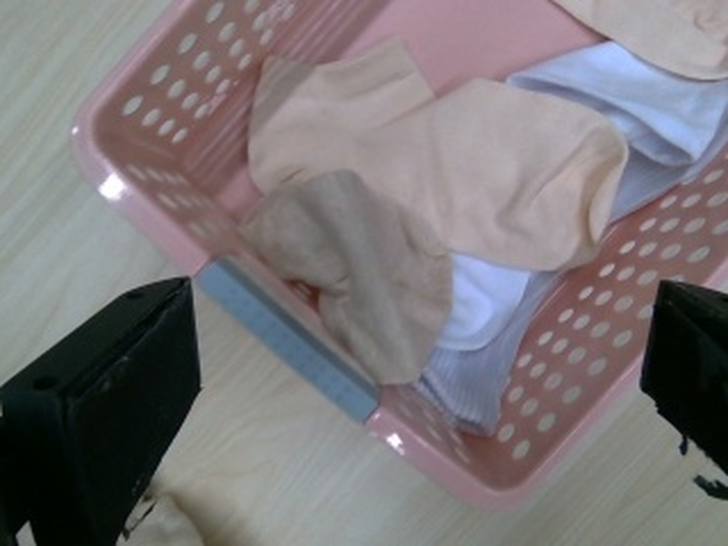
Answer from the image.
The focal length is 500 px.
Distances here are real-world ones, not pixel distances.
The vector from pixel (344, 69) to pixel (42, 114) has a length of 15.2 cm.
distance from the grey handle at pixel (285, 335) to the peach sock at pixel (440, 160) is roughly 11.8 cm
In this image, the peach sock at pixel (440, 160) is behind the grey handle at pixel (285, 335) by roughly 6.2 cm.
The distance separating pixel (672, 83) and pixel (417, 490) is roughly 25.1 cm.
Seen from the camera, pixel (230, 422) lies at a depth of 26.3 cm.
